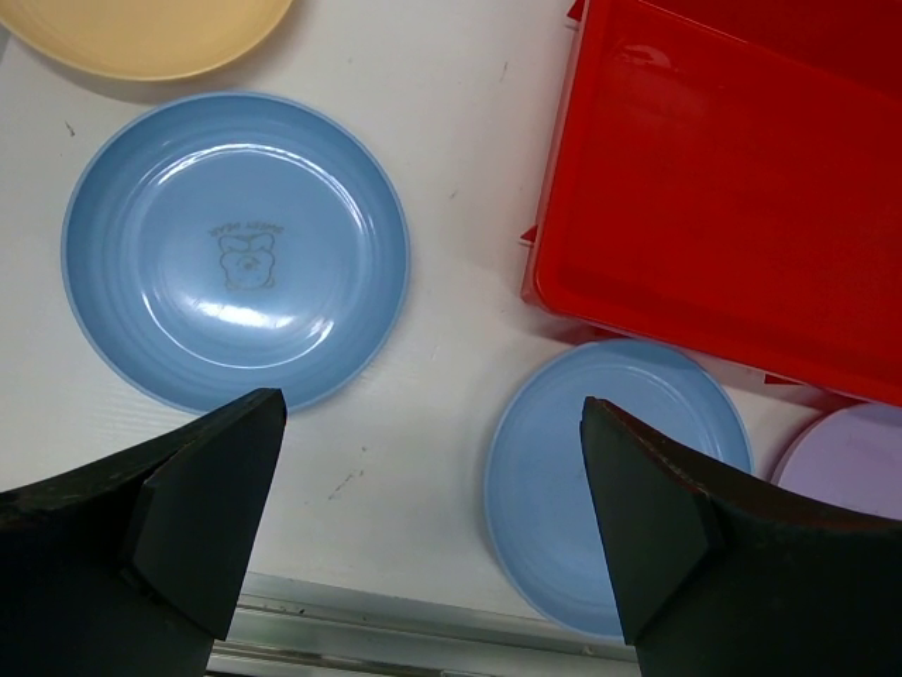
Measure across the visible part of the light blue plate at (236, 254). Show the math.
Real size: about 19.7 cm
Opposite edges: (62, 252), (408, 252)
Size in pixels = 408 - 62 = 346 px
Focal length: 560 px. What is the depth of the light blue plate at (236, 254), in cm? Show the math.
Depth = focal length * real size / size in pixels = 560 * 19.7 / 346 = 31.9 cm
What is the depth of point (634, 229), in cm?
40.9
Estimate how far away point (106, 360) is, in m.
0.31
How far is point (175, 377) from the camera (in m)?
0.33
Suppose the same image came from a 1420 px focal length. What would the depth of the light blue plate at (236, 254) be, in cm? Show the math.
Depth = focal length * real size / size in pixels = 1420 * 19.7 / 346 = 80.8 cm
